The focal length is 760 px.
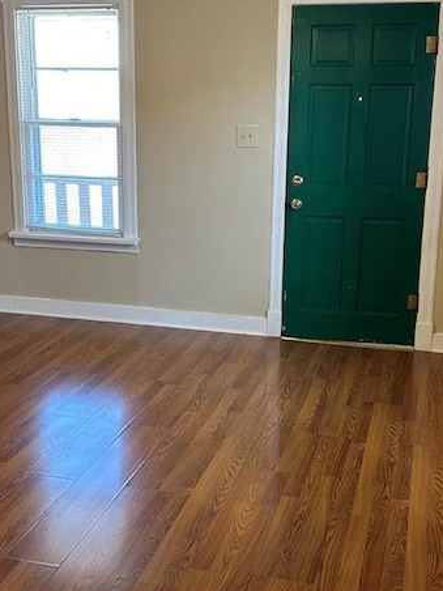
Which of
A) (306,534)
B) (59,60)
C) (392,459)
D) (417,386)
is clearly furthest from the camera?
(59,60)

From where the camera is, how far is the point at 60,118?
5.19 meters

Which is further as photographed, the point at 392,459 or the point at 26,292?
the point at 26,292

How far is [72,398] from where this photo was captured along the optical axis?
13.2ft

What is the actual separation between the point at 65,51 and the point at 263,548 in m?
3.68

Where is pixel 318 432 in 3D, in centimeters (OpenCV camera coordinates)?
(46, 65, 366)

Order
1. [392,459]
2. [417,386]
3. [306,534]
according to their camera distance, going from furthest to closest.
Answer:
[417,386]
[392,459]
[306,534]

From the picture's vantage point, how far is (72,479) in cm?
315

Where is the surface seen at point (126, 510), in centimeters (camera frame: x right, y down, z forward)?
(-37, 83, 292)

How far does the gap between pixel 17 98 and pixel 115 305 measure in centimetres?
157

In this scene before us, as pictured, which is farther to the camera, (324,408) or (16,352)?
(16,352)

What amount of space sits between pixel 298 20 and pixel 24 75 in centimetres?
189

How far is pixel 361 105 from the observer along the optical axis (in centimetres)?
467

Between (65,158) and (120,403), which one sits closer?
(120,403)

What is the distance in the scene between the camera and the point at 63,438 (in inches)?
139

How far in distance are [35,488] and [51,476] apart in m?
0.11

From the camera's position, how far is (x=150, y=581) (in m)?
2.49

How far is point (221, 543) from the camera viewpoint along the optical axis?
2.72 metres

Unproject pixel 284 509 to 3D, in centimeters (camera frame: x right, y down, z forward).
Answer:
(24, 83, 296)

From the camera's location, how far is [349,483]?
10.4 ft

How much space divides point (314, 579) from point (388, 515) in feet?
1.75

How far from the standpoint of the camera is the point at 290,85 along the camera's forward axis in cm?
475

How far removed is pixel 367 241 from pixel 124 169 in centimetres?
167
